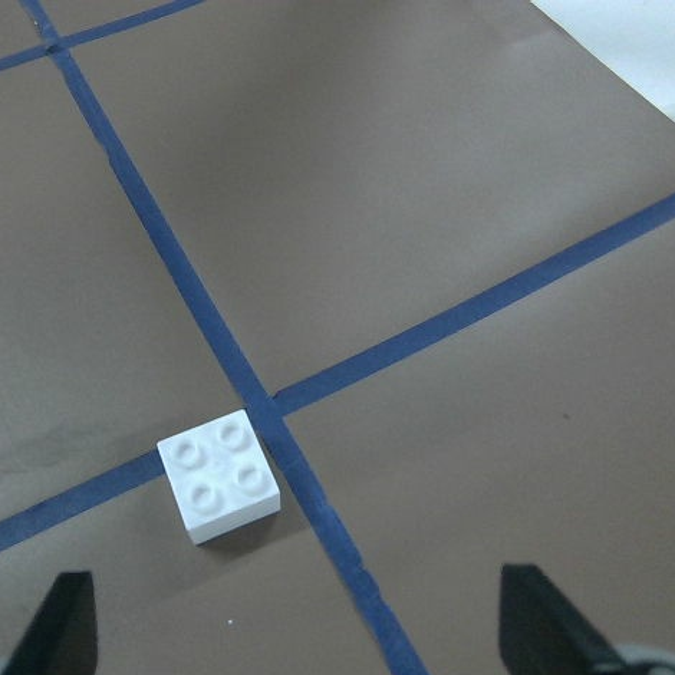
Query: Am I, at my fingertips, closer than 3 cm to the block? Write 1 for yes and 0 for no.
Result: 0
